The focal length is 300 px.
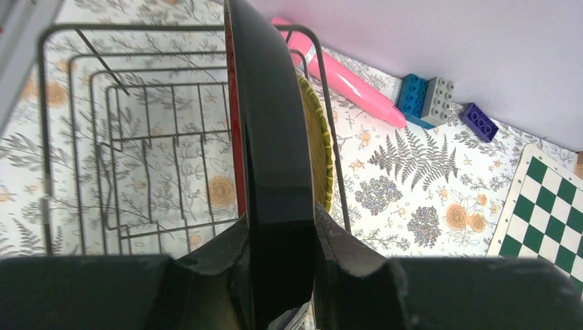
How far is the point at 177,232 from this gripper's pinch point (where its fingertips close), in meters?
0.255

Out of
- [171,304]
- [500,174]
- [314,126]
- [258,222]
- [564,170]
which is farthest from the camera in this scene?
[564,170]

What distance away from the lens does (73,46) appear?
34.9 cm

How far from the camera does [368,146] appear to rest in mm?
431

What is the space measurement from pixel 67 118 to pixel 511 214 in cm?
65.3

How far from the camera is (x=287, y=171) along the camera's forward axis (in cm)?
9.9

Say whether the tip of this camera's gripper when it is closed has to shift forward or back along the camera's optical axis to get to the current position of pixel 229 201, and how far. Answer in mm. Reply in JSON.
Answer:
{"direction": "forward", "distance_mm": 226}

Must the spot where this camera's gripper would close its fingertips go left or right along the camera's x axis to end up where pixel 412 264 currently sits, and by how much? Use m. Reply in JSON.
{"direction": "right", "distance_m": 0.016}

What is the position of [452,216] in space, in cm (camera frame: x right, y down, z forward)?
(24.7, 7.4, 45.5)

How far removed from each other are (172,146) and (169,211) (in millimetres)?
79

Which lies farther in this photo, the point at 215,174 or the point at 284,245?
the point at 215,174

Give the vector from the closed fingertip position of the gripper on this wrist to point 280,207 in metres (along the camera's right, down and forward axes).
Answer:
(-0.002, -0.006, -0.051)

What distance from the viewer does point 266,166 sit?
0.096 meters

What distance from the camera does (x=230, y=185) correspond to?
37.8cm

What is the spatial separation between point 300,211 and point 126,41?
14.86 inches

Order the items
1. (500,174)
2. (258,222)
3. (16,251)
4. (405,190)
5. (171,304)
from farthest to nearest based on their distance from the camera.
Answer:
(500,174), (405,190), (16,251), (258,222), (171,304)

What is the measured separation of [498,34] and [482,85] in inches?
4.48

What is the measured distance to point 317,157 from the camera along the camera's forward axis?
0.213m

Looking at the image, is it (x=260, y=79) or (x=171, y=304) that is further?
(x=260, y=79)

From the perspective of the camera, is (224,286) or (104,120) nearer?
(224,286)

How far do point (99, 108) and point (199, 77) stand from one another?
12.4 centimetres

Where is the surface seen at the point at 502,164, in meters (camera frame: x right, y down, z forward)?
(0.351, -0.006, 0.489)

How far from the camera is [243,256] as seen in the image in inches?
3.08

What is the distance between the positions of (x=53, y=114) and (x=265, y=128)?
0.362m

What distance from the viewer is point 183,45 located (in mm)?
381

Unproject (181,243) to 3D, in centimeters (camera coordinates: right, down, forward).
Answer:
(-13.5, 9.1, 35.6)

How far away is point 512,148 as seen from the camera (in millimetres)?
498
